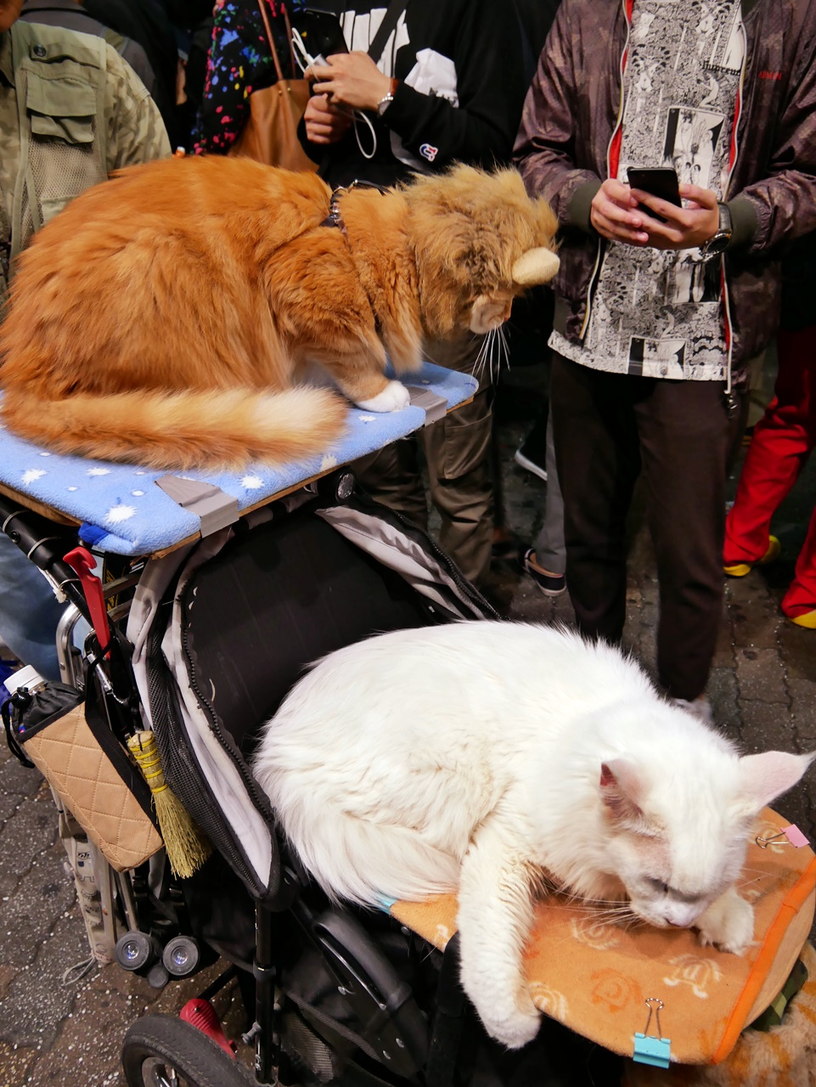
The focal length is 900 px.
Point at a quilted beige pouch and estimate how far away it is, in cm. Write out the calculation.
Location: (93, 789)
Endpoints: (47, 724), (143, 858)
Span in pixels = √((143 - 47)² + (858 - 724)²) = 165 px
True span ≈ 19.5 cm
Depth = focal length × true span / span in pixels = 900 × 19.5 / 165 = 106.4 cm
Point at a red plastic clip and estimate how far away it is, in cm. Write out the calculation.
Location: (92, 593)
Endpoints: (77, 547), (109, 656)
Span in pixels = √((109 - 77)² + (656 - 547)²) = 114 px
True span ≈ 12.3 cm
Depth = focal length × true span / span in pixels = 900 × 12.3 / 114 = 97.1 cm
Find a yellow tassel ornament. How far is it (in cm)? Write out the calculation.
Location: (170, 811)
Endpoints: (137, 733), (194, 870)
Span in pixels = √((194 - 137)² + (870 - 733)²) = 148 px
True span ≈ 17.7 cm
Depth = focal length × true span / span in pixels = 900 × 17.7 / 148 = 107.6 cm
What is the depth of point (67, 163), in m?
1.467
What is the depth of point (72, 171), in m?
1.474
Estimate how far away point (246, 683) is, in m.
1.160
